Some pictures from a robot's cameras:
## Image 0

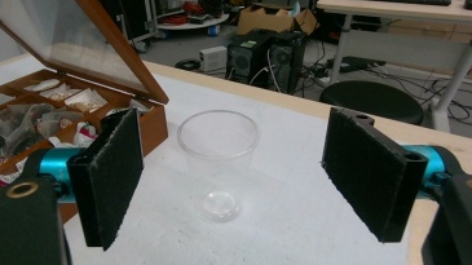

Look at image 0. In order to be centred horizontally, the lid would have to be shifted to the right.
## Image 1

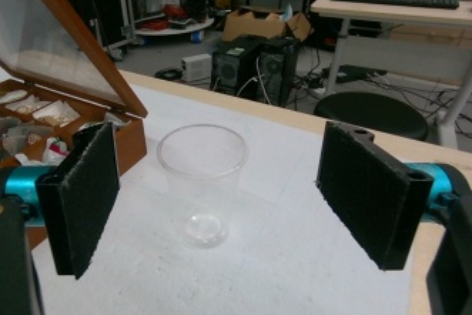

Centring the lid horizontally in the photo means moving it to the right.
